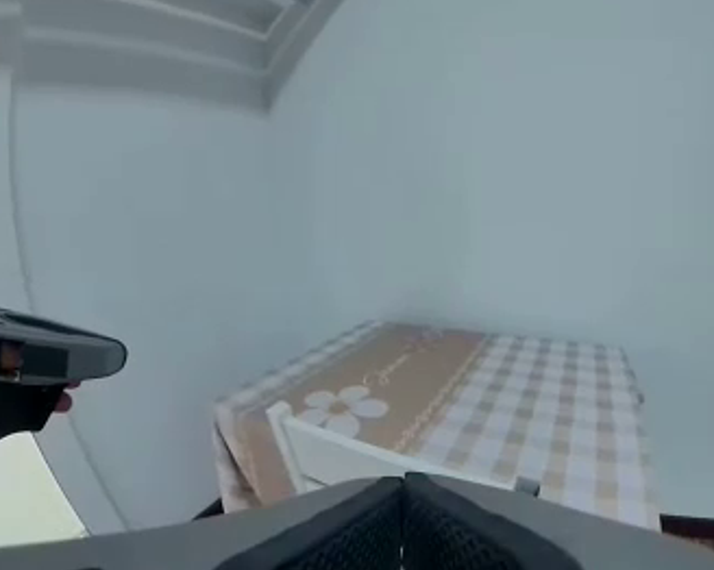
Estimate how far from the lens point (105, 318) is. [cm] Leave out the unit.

85.6

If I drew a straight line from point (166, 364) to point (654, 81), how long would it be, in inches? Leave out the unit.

63.4

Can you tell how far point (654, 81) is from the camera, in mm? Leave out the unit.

560

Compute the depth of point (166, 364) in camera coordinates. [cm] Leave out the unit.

100.7

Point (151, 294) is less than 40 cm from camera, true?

nope

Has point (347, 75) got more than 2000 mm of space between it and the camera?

nope

